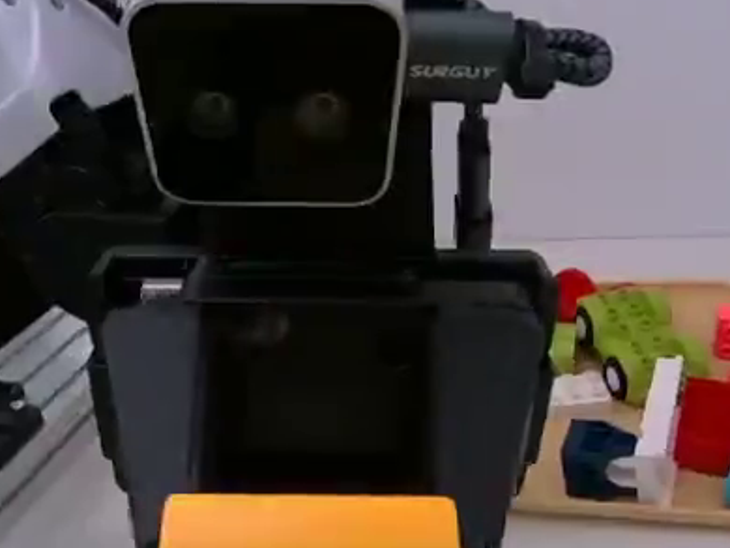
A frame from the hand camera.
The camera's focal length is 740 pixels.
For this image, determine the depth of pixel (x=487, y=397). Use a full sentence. The z-distance from the camera to pixel (x=487, y=397) is 129 mm.
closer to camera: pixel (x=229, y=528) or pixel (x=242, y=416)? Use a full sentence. Between pixel (x=229, y=528) and pixel (x=242, y=416), the one more in the foreground is pixel (x=229, y=528).
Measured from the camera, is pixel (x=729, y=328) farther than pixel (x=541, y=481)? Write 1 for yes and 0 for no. 1
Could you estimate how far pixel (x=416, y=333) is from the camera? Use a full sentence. From where the picture was taken, pixel (x=416, y=333) is about 141 mm away.
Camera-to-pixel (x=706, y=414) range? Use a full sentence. Relative to the camera, pixel (x=706, y=414) sits at a depth of 437 mm.
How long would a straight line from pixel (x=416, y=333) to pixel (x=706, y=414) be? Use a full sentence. Measured point to point, pixel (x=416, y=333) and pixel (x=706, y=414) are 357 mm apart.
